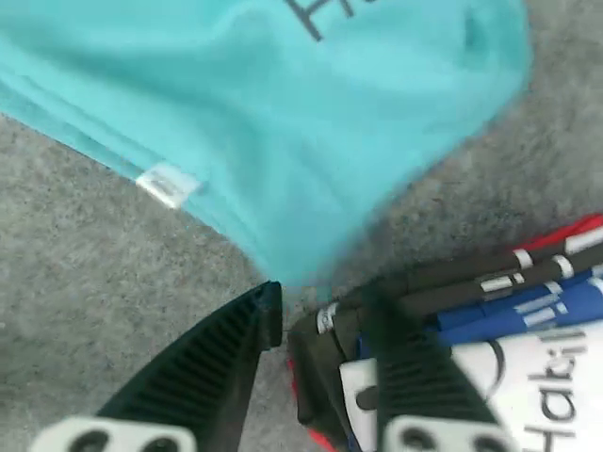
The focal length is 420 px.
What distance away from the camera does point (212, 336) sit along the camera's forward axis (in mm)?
102

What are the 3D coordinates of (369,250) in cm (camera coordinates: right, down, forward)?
(2.8, 1.2, 20.1)

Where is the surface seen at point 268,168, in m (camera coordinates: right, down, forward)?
(-0.017, -0.023, 0.169)

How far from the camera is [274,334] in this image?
0.120 m

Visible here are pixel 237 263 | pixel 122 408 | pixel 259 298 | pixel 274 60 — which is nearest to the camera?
pixel 122 408

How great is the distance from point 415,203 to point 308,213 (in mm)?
50

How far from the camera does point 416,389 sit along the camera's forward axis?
8.7cm

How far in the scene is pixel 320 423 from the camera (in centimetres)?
19.1

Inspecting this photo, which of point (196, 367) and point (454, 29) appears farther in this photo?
point (454, 29)

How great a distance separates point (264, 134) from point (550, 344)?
0.459ft

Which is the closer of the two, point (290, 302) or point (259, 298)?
point (259, 298)

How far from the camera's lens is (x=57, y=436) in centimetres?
7.0

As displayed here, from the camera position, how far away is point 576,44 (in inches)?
7.01

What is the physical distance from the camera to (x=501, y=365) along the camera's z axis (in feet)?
0.542

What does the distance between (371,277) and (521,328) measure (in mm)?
67

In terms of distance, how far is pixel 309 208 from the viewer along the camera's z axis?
0.185 m

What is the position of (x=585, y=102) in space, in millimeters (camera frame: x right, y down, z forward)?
(121, -55, 188)

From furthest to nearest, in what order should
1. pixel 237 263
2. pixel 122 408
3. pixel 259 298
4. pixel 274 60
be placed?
pixel 237 263 > pixel 274 60 > pixel 259 298 > pixel 122 408

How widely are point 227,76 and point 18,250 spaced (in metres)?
0.113

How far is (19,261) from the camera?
17.9 cm

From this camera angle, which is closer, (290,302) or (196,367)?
(196,367)

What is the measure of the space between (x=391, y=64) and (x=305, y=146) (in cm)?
4.6

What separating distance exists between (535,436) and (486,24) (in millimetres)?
165
